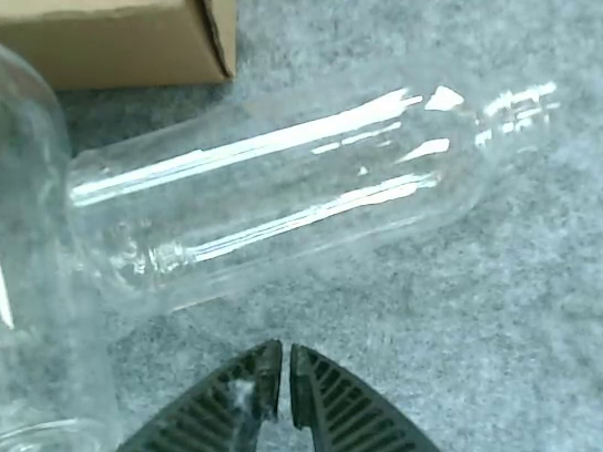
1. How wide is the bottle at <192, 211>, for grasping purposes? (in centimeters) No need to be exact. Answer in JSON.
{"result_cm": 5}
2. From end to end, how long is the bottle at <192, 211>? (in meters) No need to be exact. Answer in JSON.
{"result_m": 0.14}
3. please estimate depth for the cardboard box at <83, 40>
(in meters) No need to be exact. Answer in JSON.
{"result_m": 0.12}
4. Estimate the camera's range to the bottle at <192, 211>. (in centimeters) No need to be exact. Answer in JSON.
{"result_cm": 14}
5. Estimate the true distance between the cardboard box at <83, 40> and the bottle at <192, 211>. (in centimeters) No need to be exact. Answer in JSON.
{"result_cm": 5}
